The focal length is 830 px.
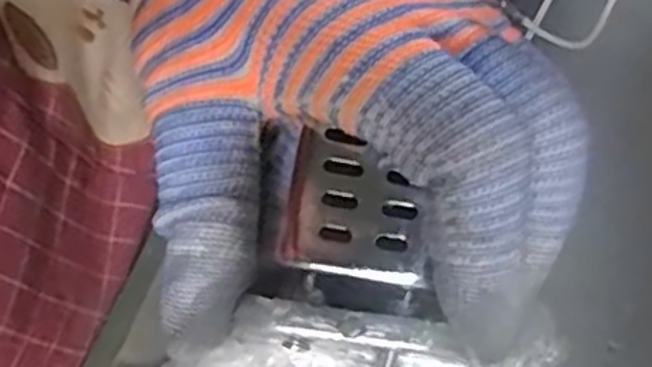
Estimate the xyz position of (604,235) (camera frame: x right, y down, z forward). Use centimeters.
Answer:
(7.5, 1.4, 21.8)

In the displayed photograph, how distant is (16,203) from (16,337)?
46 millimetres

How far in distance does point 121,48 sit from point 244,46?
0.688 ft

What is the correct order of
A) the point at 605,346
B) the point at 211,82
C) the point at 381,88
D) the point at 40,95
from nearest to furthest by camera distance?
the point at 381,88, the point at 211,82, the point at 605,346, the point at 40,95

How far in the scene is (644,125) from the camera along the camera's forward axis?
22.8 centimetres

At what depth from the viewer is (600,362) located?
0.686 feet

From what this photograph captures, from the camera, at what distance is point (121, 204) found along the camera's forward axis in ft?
1.17

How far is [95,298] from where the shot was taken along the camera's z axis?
33.6 cm

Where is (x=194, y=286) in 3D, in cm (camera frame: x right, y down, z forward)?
(-2.7, 2.2, 17.7)

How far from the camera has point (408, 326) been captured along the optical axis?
172 mm

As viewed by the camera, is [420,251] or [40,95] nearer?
[420,251]

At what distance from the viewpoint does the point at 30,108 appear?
0.31 meters

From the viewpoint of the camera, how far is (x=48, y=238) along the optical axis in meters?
0.32

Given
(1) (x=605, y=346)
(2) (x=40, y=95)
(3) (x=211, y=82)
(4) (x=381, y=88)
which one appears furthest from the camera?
(2) (x=40, y=95)

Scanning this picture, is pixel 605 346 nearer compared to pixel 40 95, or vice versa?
pixel 605 346

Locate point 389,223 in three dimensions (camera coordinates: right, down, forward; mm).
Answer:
(14, 8, 176)

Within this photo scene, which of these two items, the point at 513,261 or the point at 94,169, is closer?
the point at 513,261

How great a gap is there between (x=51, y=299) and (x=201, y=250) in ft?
0.51

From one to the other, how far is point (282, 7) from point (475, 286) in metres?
0.07

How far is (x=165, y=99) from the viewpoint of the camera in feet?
0.63

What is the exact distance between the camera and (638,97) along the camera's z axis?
0.23 meters

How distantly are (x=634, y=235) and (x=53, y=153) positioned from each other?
21.2 centimetres

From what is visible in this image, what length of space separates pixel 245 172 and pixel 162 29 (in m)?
0.04
